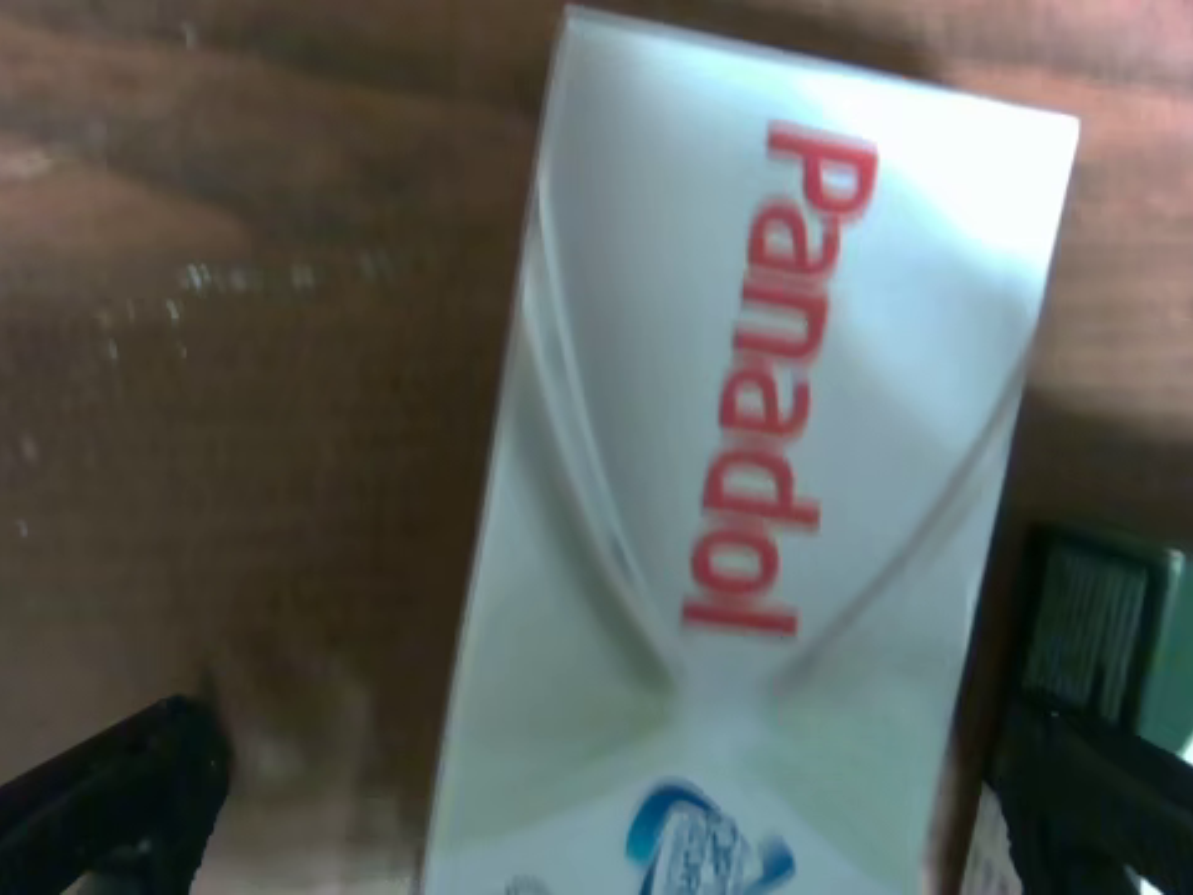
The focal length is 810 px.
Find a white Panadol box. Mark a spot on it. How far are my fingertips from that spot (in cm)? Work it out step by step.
Where the fingertips would meet: pixel (581, 736), depth ≈ 9.5 cm
White Panadol box: pixel (796, 207), depth ≈ 7.2 cm
Ahead = object depth − fingertip depth = 7.2 − 9.5 = -2.3 cm
Right of the fingertips ≈ 1.9 cm
Down from the fingertips ≈ -5.5 cm
Straight-line distance = √(ahead² + right² + down²) = √((-2.3)² + 1.9² + (-5.5)²) = 6.3 cm
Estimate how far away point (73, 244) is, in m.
0.09
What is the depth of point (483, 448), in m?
0.10
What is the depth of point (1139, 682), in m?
0.08
